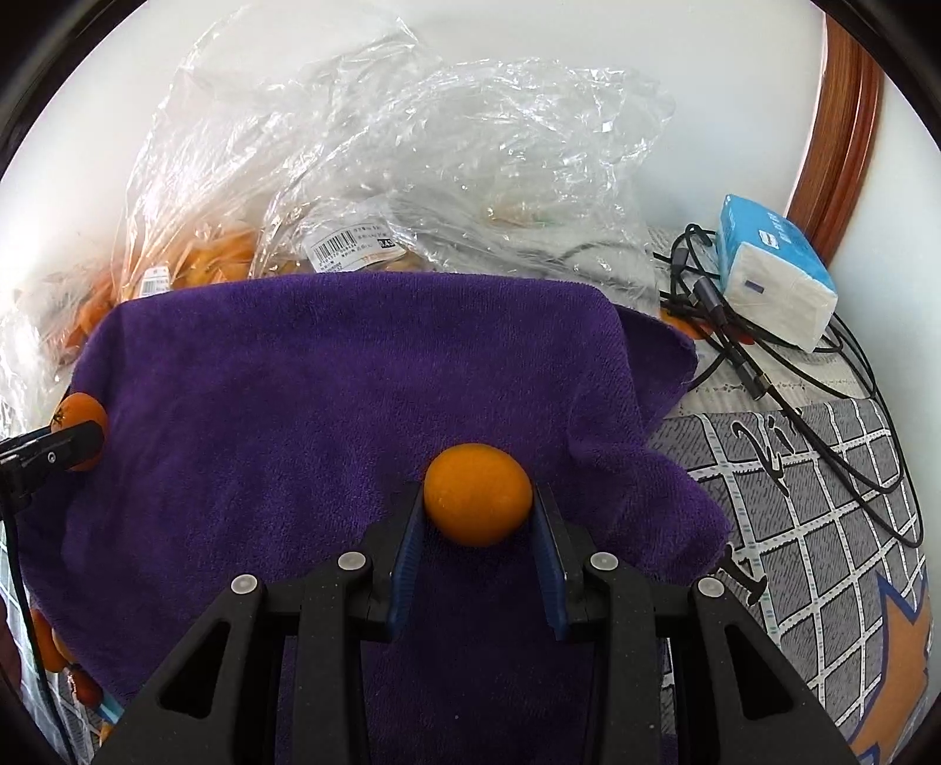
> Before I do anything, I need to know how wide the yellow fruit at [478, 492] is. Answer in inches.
Best guess: 1.2 inches.
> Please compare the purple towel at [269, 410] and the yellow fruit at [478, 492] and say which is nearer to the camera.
The yellow fruit is closest.
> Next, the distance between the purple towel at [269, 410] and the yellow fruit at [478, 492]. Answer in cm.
Roughly 11.1 centimeters in a straight line.
